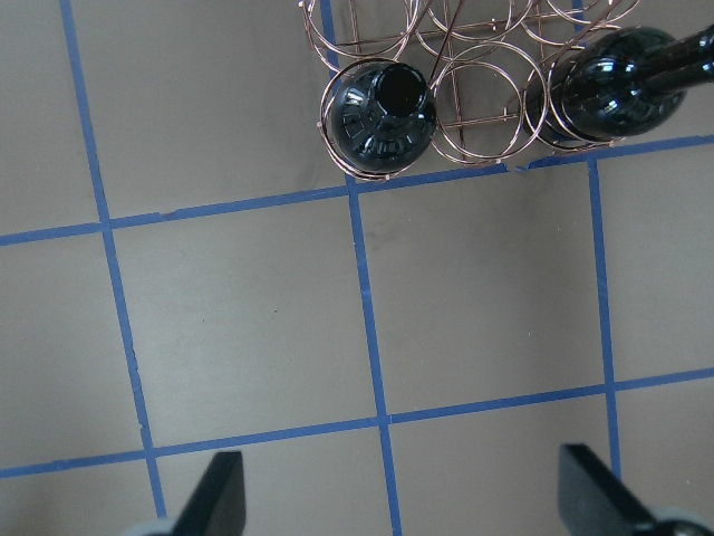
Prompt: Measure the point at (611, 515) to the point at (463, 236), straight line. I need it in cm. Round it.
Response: 41cm

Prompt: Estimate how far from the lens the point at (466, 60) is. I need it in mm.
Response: 489mm

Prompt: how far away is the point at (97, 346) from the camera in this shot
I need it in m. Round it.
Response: 0.52m

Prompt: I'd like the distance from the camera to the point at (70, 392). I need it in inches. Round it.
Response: 21in

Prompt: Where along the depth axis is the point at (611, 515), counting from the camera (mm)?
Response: 114mm

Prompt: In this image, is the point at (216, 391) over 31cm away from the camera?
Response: Yep

